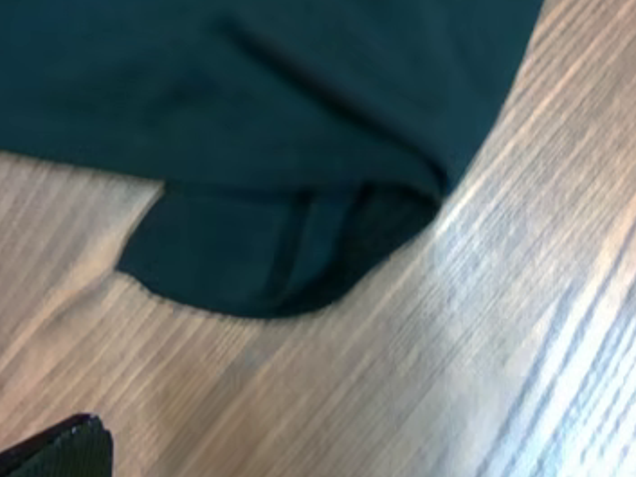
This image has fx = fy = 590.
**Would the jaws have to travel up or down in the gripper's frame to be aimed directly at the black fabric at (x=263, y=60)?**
up

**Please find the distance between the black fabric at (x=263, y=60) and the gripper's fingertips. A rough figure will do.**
~0.18 meters

